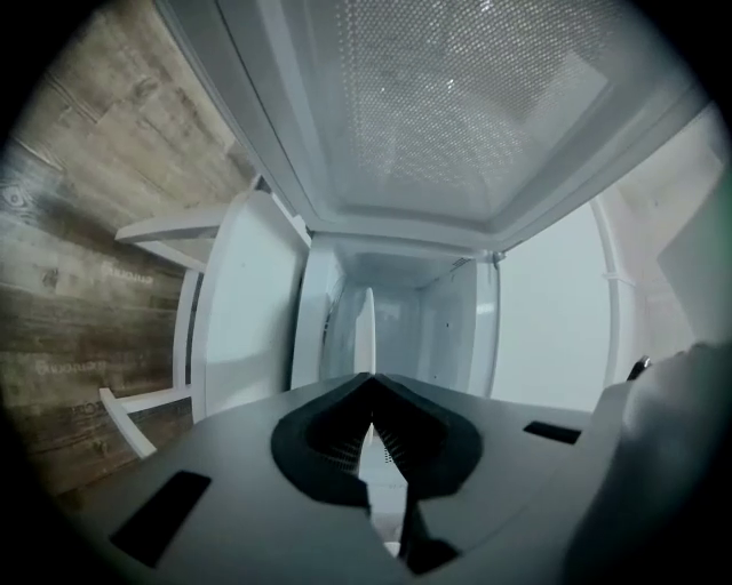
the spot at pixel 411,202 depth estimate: 14.2 cm
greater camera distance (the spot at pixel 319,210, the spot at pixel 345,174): the spot at pixel 319,210
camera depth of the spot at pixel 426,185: 12.2 cm
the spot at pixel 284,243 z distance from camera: 17.4 cm
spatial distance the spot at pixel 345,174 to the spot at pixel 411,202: 6.1 cm
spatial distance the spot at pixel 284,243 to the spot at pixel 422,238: 14.7 cm
